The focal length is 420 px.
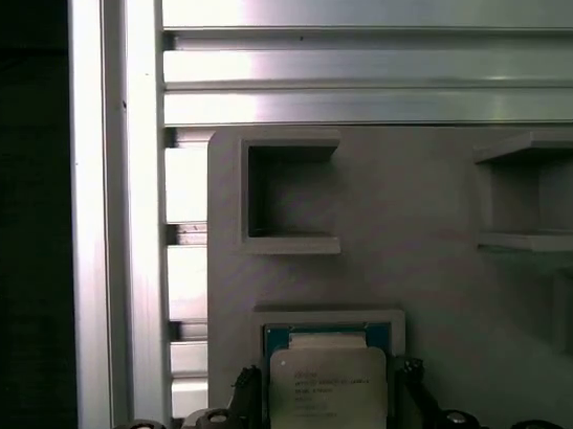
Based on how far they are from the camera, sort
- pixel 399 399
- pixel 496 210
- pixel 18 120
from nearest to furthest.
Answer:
pixel 399 399 < pixel 496 210 < pixel 18 120

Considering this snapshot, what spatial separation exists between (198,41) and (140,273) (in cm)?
10.0

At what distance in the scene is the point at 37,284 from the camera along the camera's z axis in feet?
3.210

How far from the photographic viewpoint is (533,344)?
166 mm

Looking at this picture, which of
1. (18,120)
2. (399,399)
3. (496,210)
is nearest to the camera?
(399,399)

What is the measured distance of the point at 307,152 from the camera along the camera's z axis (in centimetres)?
14.0

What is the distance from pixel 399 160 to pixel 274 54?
2.66 inches

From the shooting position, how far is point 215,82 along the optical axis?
17.2 cm

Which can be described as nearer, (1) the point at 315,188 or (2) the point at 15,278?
(1) the point at 315,188

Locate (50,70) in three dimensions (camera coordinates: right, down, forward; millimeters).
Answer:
(-545, -334, 971)

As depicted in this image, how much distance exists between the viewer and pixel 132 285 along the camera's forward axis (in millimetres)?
173

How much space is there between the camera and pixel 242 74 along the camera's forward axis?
0.565 ft

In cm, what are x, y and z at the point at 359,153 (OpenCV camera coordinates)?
(3.0, -2.5, 16.6)

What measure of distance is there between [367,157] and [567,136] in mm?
69

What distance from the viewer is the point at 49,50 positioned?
3.179 ft

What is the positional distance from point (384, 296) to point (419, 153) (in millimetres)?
60

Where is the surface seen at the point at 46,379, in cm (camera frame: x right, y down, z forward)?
(-55.8, 38.4, 98.0)

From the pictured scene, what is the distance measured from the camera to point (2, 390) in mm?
982

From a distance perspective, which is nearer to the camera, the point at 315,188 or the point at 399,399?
the point at 399,399

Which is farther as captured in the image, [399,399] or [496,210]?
[496,210]

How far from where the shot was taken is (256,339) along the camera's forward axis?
15.3 centimetres

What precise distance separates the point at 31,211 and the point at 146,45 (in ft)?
3.180

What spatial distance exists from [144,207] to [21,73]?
40.38 inches
